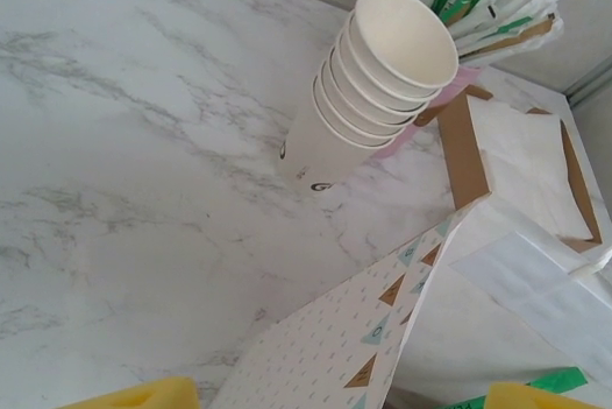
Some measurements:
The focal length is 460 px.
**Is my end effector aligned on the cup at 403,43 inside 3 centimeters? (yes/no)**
no

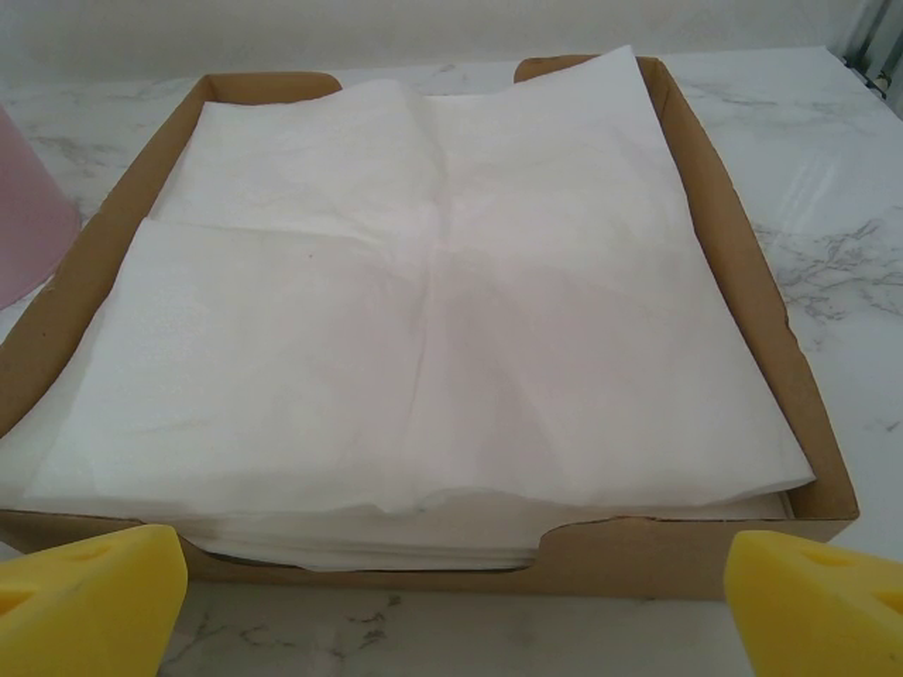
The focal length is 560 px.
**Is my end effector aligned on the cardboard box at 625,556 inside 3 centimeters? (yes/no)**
no

